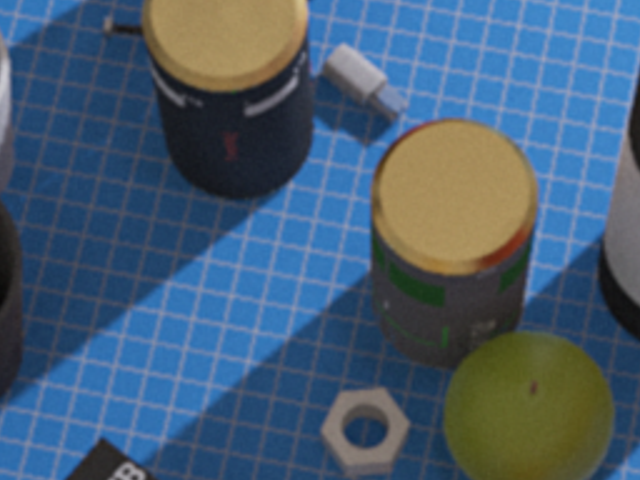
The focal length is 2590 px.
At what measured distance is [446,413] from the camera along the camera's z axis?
41.71 inches

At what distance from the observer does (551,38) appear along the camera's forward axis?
45.89 inches

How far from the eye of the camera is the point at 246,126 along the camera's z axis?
1.064m

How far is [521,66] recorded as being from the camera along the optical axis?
1.161 meters

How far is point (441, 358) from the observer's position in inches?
43.04

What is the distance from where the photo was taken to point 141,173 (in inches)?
45.12

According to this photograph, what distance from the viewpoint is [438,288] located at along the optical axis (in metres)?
1.016

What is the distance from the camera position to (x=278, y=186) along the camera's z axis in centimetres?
113.4
